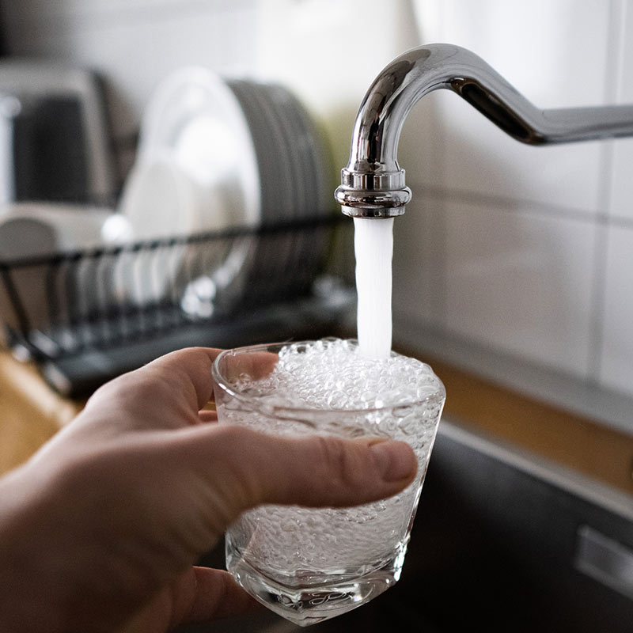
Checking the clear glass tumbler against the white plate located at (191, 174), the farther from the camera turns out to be the white plate.
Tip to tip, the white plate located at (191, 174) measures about 9 inches.
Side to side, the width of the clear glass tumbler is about 3 inches.
